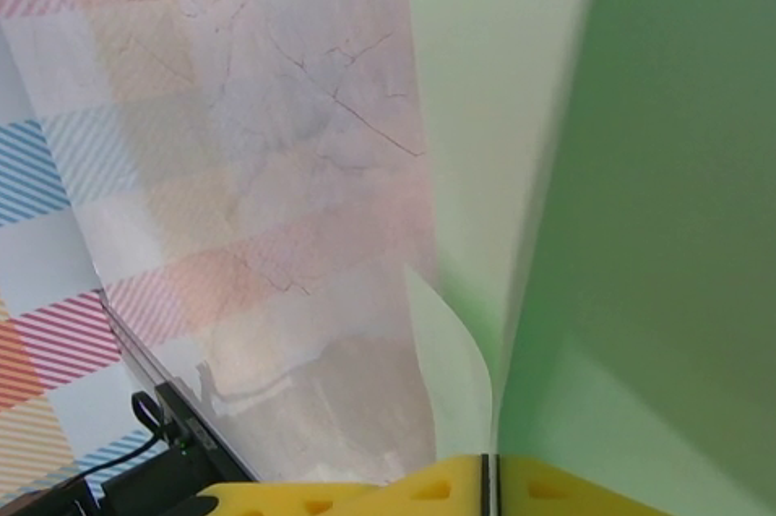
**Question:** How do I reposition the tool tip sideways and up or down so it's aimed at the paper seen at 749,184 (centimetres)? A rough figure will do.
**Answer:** right: 3, up: 5

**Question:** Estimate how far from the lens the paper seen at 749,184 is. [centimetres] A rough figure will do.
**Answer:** 8

